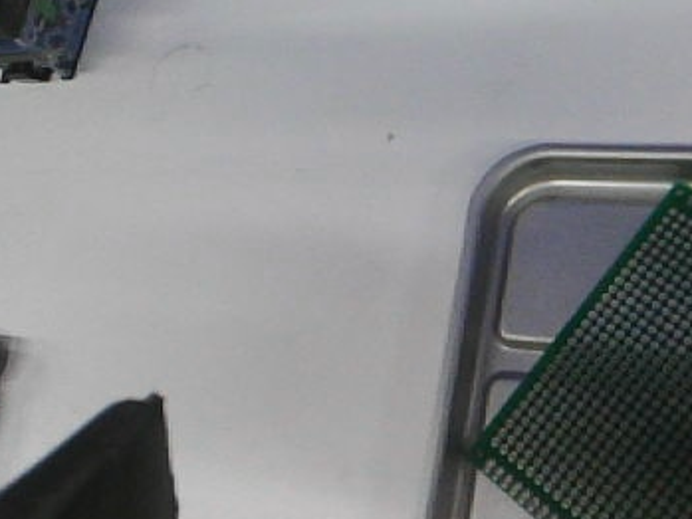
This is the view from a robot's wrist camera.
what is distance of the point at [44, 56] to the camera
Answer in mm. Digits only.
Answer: 311
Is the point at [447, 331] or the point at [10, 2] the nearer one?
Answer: point at [447, 331]
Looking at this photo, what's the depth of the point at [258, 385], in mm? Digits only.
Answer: 254
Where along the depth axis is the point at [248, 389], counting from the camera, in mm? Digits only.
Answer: 255
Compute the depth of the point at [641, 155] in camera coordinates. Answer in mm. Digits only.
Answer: 223
